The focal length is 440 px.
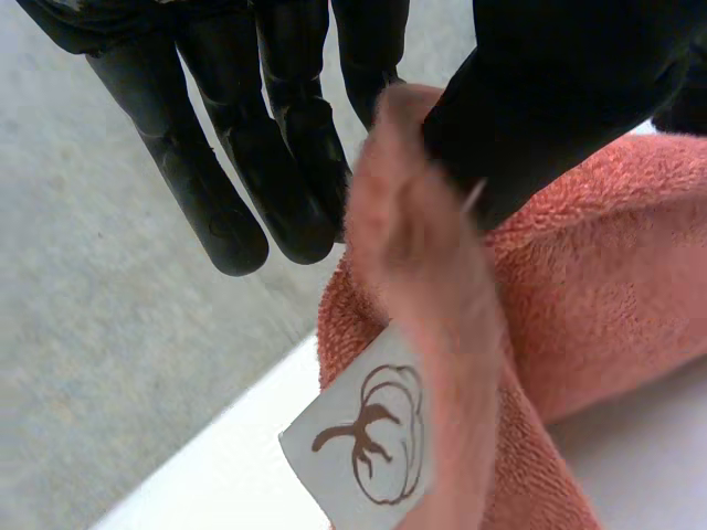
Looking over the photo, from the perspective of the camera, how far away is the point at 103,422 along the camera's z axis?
1.982 feet

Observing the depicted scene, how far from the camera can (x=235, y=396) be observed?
0.691 metres

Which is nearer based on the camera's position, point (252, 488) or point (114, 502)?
point (252, 488)

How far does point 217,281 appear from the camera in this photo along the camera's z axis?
0.680 m

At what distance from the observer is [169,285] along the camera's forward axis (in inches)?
25.47

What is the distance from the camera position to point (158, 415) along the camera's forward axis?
63.8cm

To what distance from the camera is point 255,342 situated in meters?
0.710

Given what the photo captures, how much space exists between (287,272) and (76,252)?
0.307 m

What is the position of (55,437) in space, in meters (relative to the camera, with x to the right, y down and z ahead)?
(-0.401, 0.228, 0.577)

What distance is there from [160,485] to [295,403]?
0.220 metres

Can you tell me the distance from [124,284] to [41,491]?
29.1cm

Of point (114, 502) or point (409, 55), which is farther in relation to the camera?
point (409, 55)

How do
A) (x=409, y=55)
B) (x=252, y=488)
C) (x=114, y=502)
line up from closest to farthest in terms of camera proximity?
1. (x=252, y=488)
2. (x=114, y=502)
3. (x=409, y=55)

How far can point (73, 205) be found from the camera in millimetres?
587

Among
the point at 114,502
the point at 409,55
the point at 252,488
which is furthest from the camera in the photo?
the point at 409,55

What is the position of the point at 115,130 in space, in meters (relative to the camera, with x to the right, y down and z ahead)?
(-0.340, -0.197, 0.613)

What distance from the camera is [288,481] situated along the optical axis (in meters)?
0.477

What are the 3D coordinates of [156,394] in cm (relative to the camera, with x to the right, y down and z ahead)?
(-29.3, 18.6, 63.7)

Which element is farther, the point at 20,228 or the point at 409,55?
the point at 409,55

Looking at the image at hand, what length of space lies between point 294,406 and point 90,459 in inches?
11.64

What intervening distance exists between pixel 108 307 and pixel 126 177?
0.188 metres

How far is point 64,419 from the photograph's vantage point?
0.582 metres

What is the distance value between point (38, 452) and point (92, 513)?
0.380 ft
